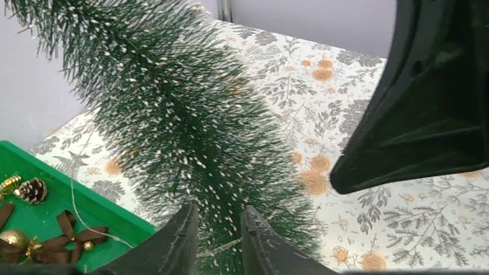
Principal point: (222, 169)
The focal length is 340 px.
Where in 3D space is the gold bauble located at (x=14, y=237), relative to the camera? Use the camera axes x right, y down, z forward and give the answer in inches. (-10.9, 3.5, 17.6)
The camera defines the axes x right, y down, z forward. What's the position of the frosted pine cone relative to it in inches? (-11.2, 1.2, 20.0)
